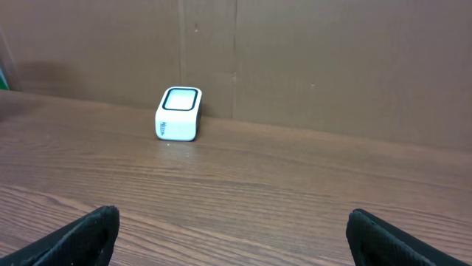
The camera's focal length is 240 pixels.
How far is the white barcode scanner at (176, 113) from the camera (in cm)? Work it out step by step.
True size ~ 9.4 cm
Endpoints: (157, 112), (200, 115)
Size in the image = sqrt((200 - 157)**2 + (115 - 112)**2) = 43 px
Distance = focal length * true size / size in the image = 240 * 9.4 / 43 = 52.5 cm
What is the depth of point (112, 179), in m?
0.406
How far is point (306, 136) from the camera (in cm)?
58.1
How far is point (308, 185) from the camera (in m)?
0.409
